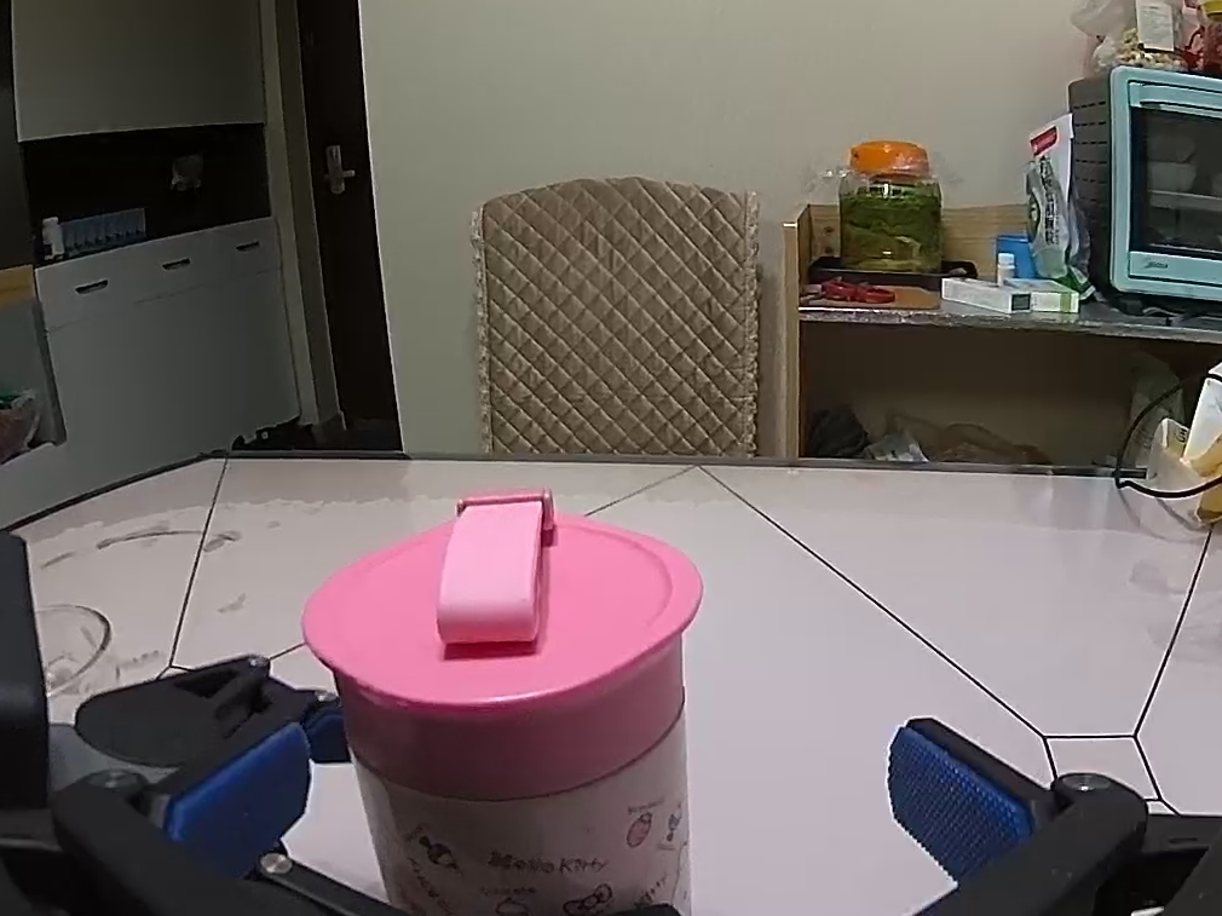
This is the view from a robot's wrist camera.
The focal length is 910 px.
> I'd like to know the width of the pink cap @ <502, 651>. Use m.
Something like 0.086 metres.
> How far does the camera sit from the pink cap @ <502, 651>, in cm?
Approximately 18.3 centimetres.
